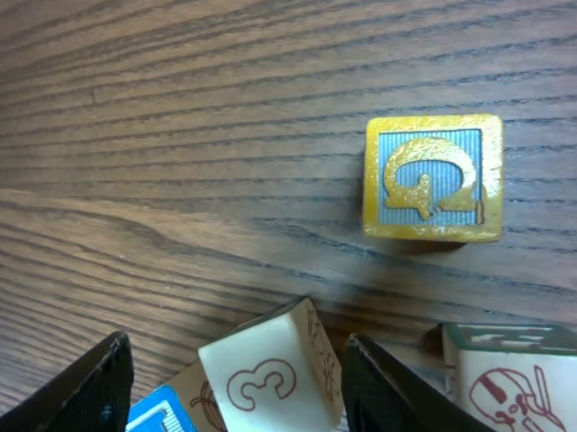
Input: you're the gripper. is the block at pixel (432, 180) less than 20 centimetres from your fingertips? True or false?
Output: True
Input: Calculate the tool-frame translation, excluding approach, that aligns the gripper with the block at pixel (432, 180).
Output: 4.6 centimetres right; 3.8 centimetres up
